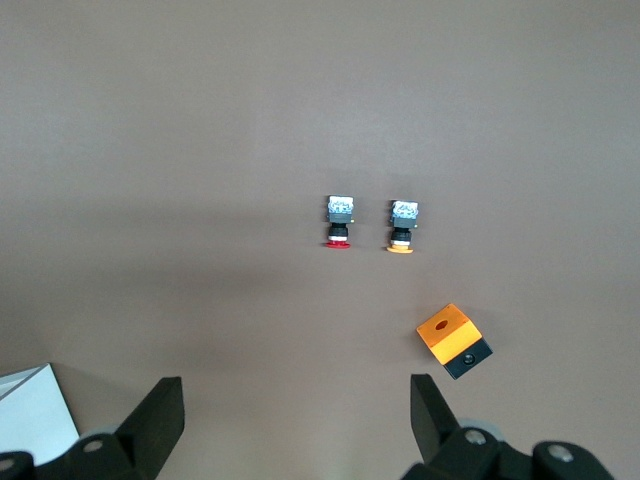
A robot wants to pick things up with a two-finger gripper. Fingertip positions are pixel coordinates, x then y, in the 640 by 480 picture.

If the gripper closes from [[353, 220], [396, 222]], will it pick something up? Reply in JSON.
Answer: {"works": false, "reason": "finger_hits_object"}

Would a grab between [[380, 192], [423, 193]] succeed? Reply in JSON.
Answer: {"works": false, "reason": "slips"}

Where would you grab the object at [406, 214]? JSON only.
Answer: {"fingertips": [[382, 224], [418, 226]]}

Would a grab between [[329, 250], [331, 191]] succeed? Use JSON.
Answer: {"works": true}

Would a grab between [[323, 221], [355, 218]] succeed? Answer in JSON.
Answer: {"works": true}

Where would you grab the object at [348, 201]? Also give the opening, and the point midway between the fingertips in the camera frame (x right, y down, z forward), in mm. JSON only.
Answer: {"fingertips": [[322, 221], [356, 221]], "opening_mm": 51, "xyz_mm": [26, -30, 582]}

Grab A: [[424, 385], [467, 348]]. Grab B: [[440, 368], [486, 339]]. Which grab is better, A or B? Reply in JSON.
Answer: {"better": "B", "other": "finger_hits_object"}

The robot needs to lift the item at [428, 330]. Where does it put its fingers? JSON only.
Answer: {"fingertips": [[430, 359], [479, 324]]}

